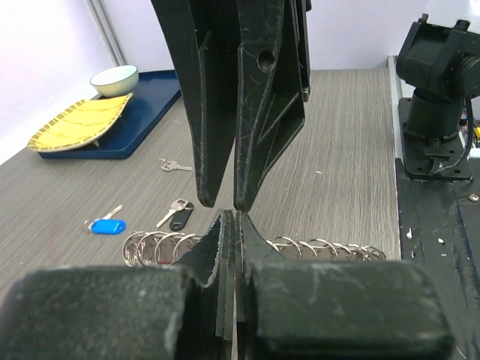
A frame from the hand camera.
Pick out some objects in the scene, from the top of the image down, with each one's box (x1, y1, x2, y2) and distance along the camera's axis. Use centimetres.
- white bowl: [90, 65, 139, 98], 64.6 cm
- dark blue tray: [39, 70, 180, 159], 69.9 cm
- yellow plate: [28, 93, 133, 152], 61.6 cm
- silver key: [160, 161, 193, 172], 47.1 cm
- silver key: [156, 198, 188, 228], 40.0 cm
- black key fob: [170, 202, 194, 232], 37.7 cm
- silver key: [82, 205, 123, 232], 40.2 cm
- blue key tag: [91, 219, 126, 235], 38.7 cm
- metal spiral coil: [122, 231, 386, 267], 35.1 cm

